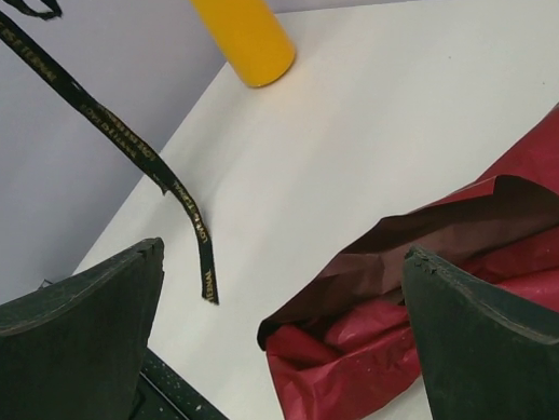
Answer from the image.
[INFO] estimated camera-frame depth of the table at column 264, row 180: 66.2 centimetres.
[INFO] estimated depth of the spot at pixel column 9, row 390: 6.9 centimetres.
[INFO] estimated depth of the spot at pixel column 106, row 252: 78.3 centimetres.
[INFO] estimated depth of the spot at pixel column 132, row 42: 83.3 centimetres.
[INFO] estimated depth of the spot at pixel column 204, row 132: 82.1 centimetres.
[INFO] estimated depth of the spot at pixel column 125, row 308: 11.7 centimetres.
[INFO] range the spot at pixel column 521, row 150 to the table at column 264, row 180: 37.3 centimetres.
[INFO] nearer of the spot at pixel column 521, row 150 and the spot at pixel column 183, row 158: The spot at pixel column 521, row 150.
